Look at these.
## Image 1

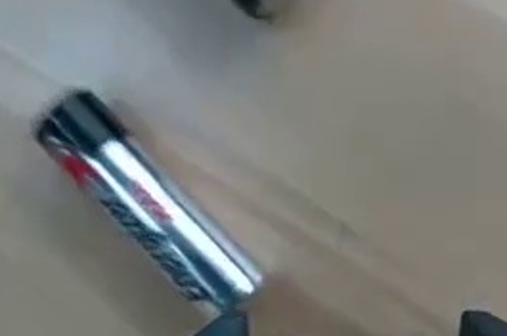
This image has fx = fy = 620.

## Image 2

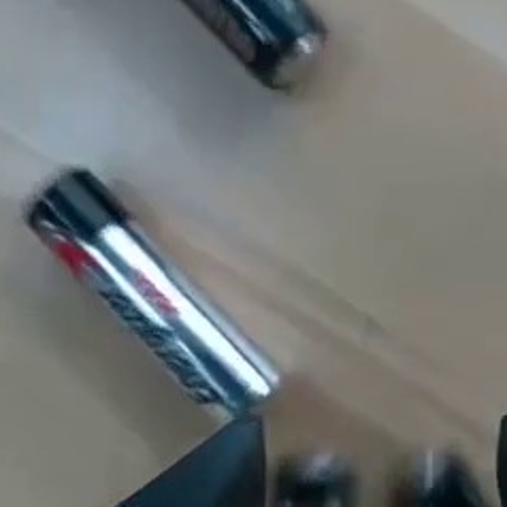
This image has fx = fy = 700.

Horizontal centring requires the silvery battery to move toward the right.
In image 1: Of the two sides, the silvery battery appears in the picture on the left.
